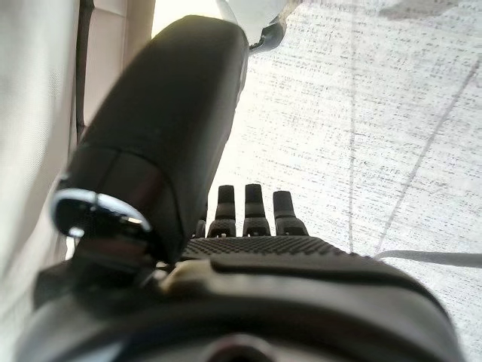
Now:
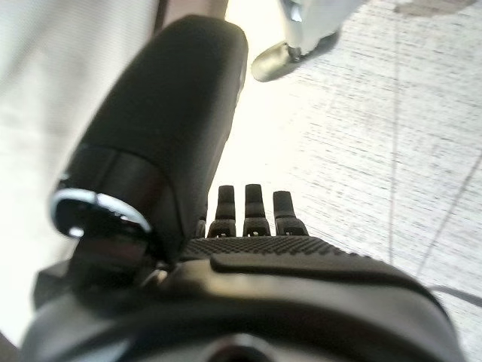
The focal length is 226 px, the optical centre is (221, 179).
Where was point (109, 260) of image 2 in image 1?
on the gripper
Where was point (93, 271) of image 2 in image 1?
on the gripper
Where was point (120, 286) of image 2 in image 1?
on the gripper
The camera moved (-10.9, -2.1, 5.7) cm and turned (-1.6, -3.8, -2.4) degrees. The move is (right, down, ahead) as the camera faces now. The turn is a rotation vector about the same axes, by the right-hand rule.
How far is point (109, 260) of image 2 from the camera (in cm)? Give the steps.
Match in image 1: it moves with the camera, so can't triangulate
Estimated depth ≈ 5.4 cm
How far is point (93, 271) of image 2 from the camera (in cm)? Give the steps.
Match in image 1: it moves with the camera, so can't triangulate
Estimated depth ≈ 5.4 cm
